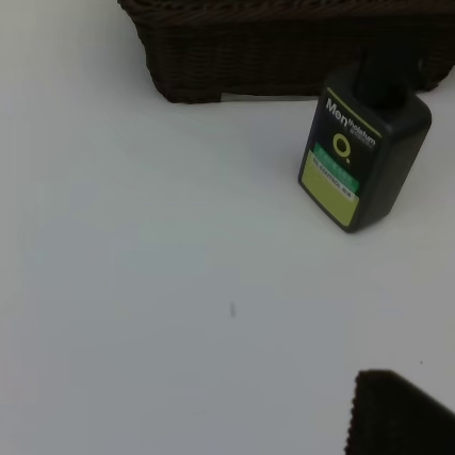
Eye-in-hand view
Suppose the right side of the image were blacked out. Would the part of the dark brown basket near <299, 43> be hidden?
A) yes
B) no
A
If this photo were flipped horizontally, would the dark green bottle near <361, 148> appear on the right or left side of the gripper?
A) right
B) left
B
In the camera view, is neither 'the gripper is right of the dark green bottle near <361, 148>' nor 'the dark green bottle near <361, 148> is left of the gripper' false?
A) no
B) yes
A
